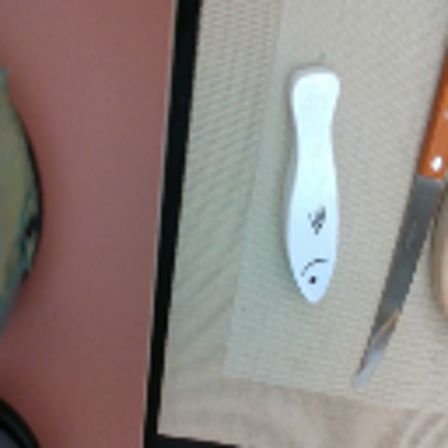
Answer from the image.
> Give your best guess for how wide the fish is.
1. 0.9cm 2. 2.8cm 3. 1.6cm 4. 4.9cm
2
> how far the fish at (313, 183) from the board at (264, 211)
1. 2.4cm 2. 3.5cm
2
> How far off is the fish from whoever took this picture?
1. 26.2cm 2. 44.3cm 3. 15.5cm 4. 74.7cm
1
